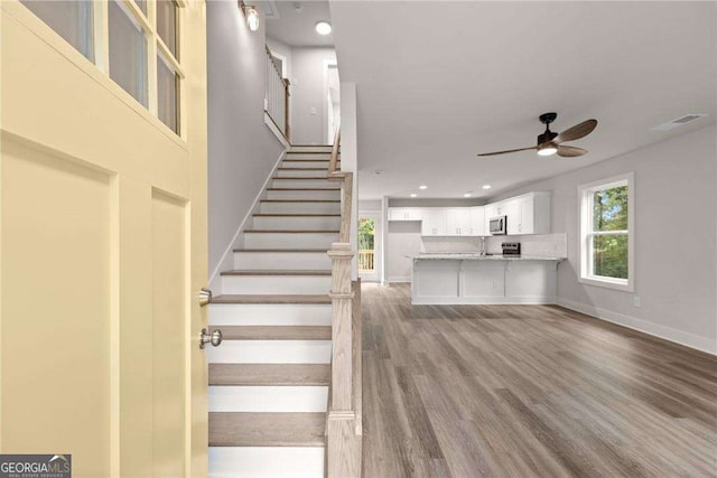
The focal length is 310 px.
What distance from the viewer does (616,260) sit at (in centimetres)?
464

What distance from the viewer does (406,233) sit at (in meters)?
9.12

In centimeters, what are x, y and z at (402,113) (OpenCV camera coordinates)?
(44, -125, 312)

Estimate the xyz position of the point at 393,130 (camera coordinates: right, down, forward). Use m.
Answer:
(0.41, -1.25, 3.59)

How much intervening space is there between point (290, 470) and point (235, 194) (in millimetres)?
2087

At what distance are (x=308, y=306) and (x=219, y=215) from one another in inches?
39.7

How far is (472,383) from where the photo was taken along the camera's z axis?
263cm

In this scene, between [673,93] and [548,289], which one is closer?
[673,93]

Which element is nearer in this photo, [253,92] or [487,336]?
[253,92]

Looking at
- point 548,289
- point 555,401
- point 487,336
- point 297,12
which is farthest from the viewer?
point 548,289

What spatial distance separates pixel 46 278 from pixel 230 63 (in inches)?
110

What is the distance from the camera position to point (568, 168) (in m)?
5.22

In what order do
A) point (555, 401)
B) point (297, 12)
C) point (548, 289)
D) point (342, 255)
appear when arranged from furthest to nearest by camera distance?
1. point (548, 289)
2. point (297, 12)
3. point (555, 401)
4. point (342, 255)

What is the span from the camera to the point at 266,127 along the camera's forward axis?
3.66 metres

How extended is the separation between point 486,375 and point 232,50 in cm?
362

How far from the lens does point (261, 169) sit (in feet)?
11.2

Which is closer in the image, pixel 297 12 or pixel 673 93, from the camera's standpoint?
pixel 673 93

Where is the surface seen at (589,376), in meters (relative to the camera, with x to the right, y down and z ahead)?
(2.04, 1.22, 2.76)

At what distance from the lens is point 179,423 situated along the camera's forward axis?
2.64ft

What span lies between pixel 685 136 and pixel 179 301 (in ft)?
17.0

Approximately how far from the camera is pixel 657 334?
3.86 metres

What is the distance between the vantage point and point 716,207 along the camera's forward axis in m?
3.25

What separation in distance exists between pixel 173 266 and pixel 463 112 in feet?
9.86
